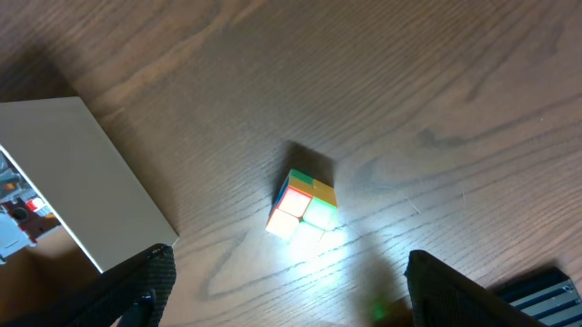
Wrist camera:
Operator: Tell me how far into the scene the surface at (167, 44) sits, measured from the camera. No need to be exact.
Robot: Around 28 cm.
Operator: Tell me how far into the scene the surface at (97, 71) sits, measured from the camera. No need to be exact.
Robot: Around 29 cm.
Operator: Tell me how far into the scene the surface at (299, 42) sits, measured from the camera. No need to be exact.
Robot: Around 27 cm.
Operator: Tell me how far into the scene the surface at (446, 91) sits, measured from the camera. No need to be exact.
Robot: Around 27 cm.
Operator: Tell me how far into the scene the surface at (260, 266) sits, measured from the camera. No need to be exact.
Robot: Around 34 cm.
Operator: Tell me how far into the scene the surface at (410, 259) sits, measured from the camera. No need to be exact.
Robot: Around 9 cm.
